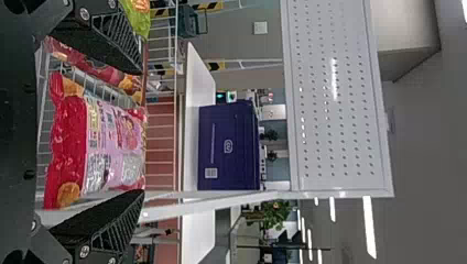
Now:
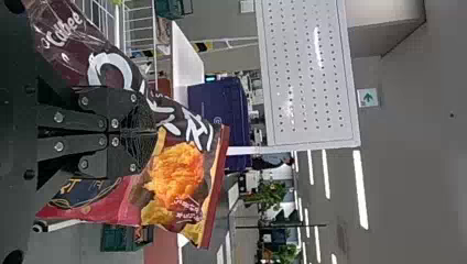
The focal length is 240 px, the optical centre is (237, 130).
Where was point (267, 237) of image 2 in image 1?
[267, 256]
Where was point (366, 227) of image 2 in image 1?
[374, 256]
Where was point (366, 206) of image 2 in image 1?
[374, 233]
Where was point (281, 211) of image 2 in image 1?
[284, 232]
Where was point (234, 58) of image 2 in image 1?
[245, 78]
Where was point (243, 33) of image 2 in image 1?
[257, 55]
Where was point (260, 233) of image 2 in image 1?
[261, 253]
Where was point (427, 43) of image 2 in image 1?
[442, 72]
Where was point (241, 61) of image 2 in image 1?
[252, 81]
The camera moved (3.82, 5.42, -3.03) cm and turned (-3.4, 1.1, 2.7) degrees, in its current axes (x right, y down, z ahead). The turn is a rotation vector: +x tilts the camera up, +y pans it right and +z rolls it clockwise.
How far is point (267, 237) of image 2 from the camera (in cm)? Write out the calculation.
Match in image 1: (267, 256)
Lens distortion: small
Without the rotation = (267, 256) rotated by (3.4, -1.1, -2.7) degrees = (267, 237)
Disparity in x = 267 - 267 = 0 px, too small to triangulate
Depth by eye ≈ 782.5 cm
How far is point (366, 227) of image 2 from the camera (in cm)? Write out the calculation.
Match in image 1: (374, 256)
Lens distortion: small
Without the rotation = (374, 256) rotated by (3.4, -1.1, -2.7) degrees = (370, 231)
Disparity in x = 370 - 366 = 4 px, too small to triangulate
Depth by eye ≈ 367.5 cm
